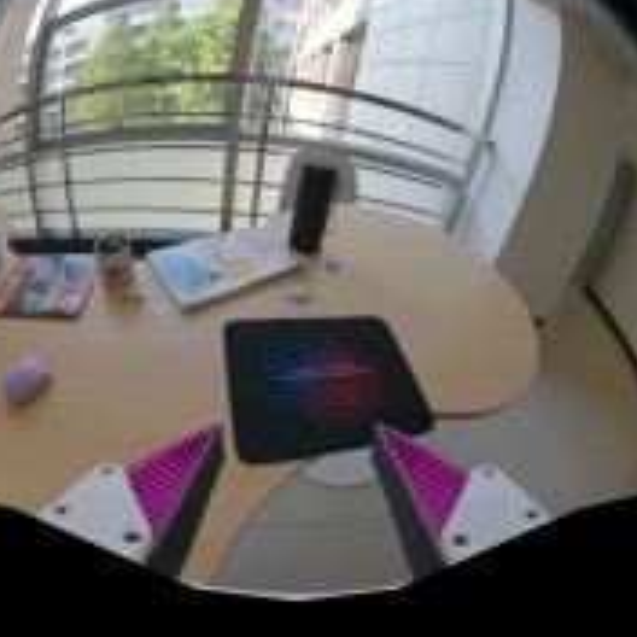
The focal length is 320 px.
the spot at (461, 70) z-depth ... 56 inches
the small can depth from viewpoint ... 19 inches
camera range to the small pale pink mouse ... 12 inches
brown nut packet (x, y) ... no brown nut packet visible
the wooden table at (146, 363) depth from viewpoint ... 16 inches
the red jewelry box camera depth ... not in this picture
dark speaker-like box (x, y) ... (309, 208)
